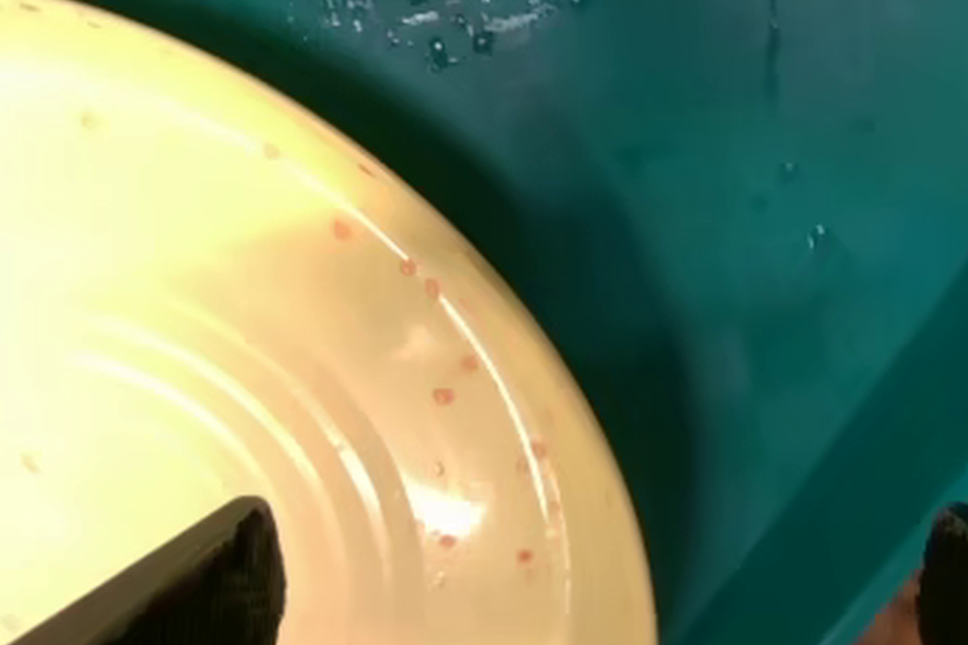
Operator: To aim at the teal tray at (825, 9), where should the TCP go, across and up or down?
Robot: Move the gripper 3 centimeters to the right and 5 centimeters up.
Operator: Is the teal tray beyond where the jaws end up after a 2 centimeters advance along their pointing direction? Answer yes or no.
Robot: yes
